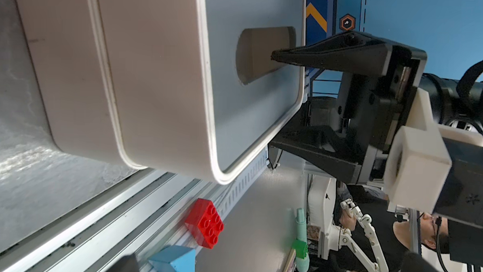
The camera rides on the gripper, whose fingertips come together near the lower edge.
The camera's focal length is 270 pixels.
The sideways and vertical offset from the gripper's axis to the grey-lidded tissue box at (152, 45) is 2.2 inches left and 2.3 inches up.
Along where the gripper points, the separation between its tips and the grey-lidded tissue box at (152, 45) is 2.5 inches.
